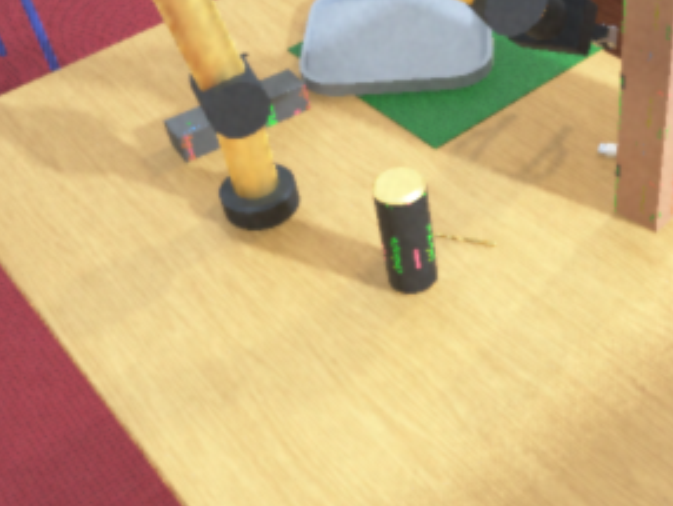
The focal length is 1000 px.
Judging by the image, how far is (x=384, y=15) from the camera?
56.54 inches

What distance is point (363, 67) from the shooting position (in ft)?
4.426

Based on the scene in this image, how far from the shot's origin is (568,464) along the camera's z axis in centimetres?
85.9

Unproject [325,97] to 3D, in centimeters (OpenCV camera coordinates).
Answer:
(-1.2, -20.2, 132.1)

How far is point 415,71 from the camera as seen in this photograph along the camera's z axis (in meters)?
1.323

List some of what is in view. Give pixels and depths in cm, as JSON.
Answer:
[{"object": "can", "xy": [405, 229], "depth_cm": 97.1}, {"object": "tray", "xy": [391, 41], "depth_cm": 138.5}]

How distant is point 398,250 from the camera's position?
0.992 meters

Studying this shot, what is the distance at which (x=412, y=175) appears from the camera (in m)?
0.969

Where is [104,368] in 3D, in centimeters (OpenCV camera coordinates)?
(-23.1, 11.7, 103.7)

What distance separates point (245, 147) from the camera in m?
1.090

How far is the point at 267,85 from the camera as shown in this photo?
50.82 inches
